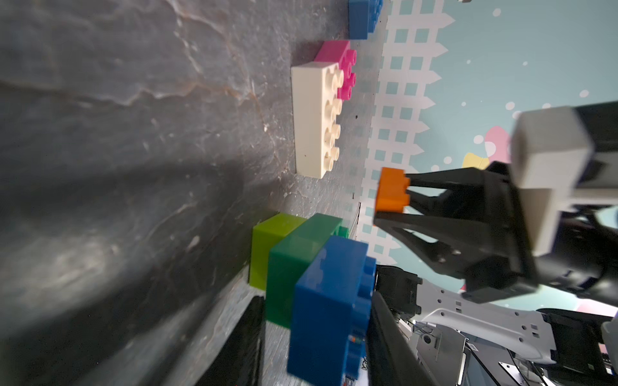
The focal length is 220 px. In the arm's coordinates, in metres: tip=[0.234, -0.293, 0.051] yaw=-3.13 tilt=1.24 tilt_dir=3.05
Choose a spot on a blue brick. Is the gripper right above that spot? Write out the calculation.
Blue brick: pixel (329, 310)
Spot straight below the gripper: (288, 301)
Gap right in the picture ≈ -0.008 m (measured in the arm's xy plane; from this camera angle, the point appears right of the landing spot)
Gap up in the picture ≈ 0.017 m (measured in the arm's xy plane; from this camera angle, the point appears below the landing spot)
Picture right, in the arm's axes = (cos(yaw), sin(yaw)) = (cos(-3.13), sin(-3.13)) = (-1.000, -0.012)
Picture up, in the arm's axes = (-sin(yaw), cos(yaw)) = (0.012, -1.000)
Move = gap right * picture right + gap up * picture up = -0.008 * (-1.000, -0.012) + 0.017 * (0.012, -1.000) = (0.008, -0.017) m
New position = tip + move = (0.234, -0.293) + (0.008, -0.017) = (0.242, -0.310) m
Distance to move = sqrt(0.008^2 + (-0.017)^2) = 0.019 m
Lined up (within 0.02 m)? 0.019 < 0.02, so yes
